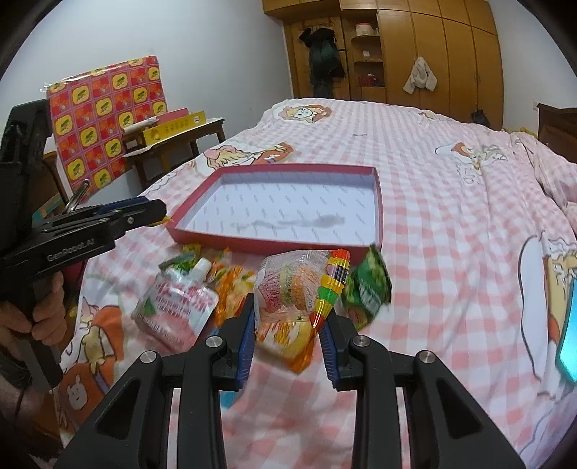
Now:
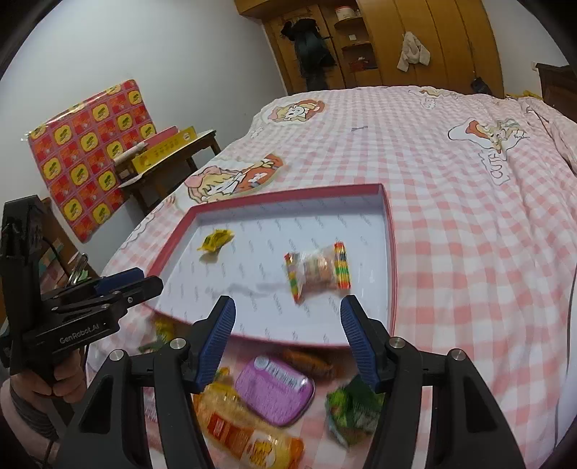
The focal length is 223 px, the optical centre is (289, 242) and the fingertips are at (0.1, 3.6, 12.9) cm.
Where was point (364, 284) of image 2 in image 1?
[358, 225]
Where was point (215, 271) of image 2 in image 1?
[240, 212]
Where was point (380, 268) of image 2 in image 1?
[370, 218]
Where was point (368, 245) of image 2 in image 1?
[362, 205]
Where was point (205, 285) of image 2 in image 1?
[230, 221]
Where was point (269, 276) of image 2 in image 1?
[287, 216]
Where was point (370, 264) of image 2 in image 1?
[363, 215]
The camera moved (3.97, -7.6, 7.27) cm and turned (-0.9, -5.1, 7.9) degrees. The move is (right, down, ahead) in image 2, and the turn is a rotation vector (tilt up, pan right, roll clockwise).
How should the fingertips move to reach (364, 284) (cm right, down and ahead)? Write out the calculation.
Match in image 1: (358, 225)
Lens distortion: small
With the camera's turn undone = (358, 225) rotated by (0.9, 5.1, -7.9) degrees = (377, 210)
Parallax in y = 210 - 284 = -74 px
Pixels from centre = 210 - 242 = -32 px
Depth = (focal length * move down - pixels from centre * move ahead) / parallax = (223 * (-7.6) - (-32) * 7.27) / (-74) = (-1694.8 - (-232.64)) / (-74) = -1462.16 / (-74) = 19.8 cm
Right of the camera ≈ 7.0 cm
Down from the camera ≈ 3.9 cm
From the fingertips = (right, down, depth) - fingertips = (7.0, 3.9, 19.8) - (0.1, 3.6, 12.9) = (6.9, 0.3, 6.9) cm
Between the fingers? no
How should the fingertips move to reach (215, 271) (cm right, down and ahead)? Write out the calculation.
Match in image 1: (240, 212)
Lens distortion: small
With the camera's turn undone = (240, 212) rotated by (0.9, 5.1, -7.9) degrees = (257, 215)
Parallax in y = 215 - 271 = -56 px
Pixels from centre = 215 - 242 = -27 px
Depth = (focal length * move down - pixels from centre * move ahead) / parallax = (223 * (-7.6) - (-27) * 7.27) / (-56) = (-1694.8 - (-196.29)) / (-56) = -1498.51 / (-56) = 26.8 cm
Right of the camera ≈ -9.3 cm
Down from the camera ≈ 3.6 cm
From the fingertips = (right, down, depth) - fingertips = (-9.3, 3.6, 26.8) - (0.1, 3.6, 12.9) = (-9.4, 0.0, 13.9) cm
Between the fingers? no
